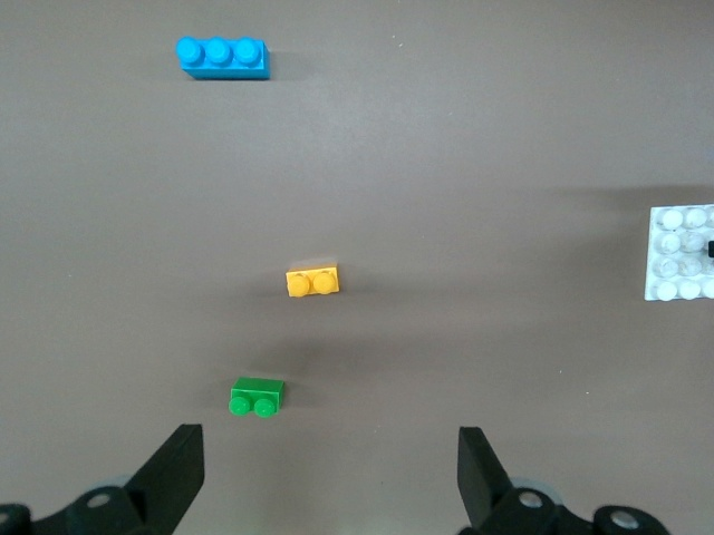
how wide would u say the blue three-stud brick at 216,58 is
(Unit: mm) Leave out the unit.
44
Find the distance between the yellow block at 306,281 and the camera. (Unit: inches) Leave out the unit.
20.9
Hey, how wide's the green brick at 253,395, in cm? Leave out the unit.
6.5
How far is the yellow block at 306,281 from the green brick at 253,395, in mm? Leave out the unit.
167
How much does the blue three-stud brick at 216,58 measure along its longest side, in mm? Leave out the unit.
98
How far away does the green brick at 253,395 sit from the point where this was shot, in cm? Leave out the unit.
55.9
